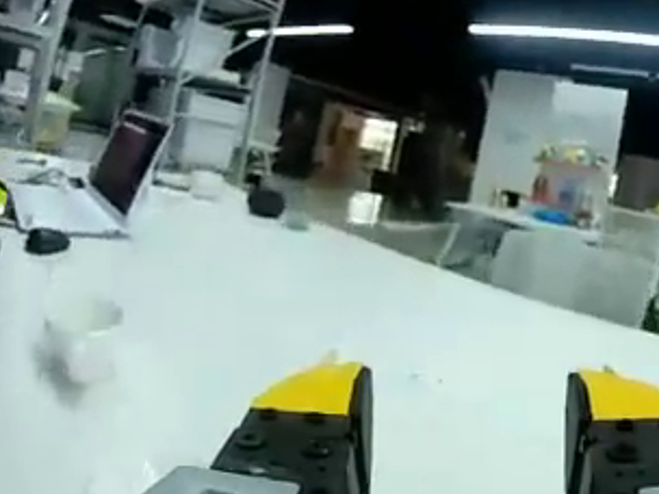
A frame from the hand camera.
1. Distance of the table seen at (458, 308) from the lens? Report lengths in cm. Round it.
92
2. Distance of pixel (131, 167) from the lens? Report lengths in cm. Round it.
97
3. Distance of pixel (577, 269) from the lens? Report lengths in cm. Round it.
108
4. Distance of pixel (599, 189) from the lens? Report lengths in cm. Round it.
345
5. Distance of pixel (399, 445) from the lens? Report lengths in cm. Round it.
44
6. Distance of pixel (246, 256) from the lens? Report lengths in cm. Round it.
103
